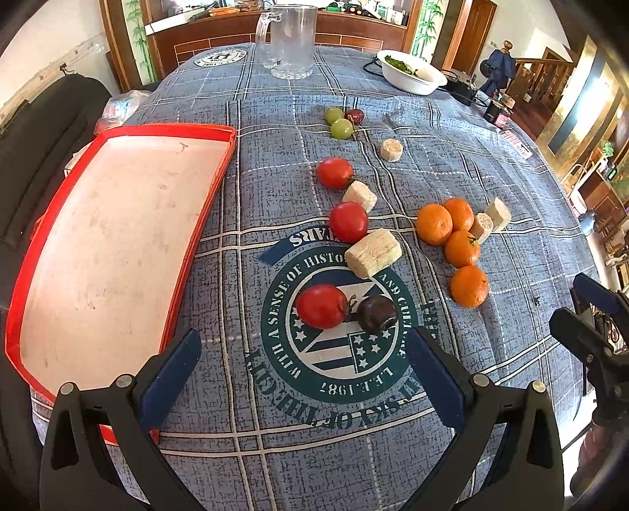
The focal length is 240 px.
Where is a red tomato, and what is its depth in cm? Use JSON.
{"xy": [322, 306], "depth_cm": 15.0}
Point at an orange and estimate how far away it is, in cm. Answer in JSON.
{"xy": [433, 226], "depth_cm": 18.4}
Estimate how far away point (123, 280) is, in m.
0.16
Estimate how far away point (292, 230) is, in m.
0.20
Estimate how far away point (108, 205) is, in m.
0.19
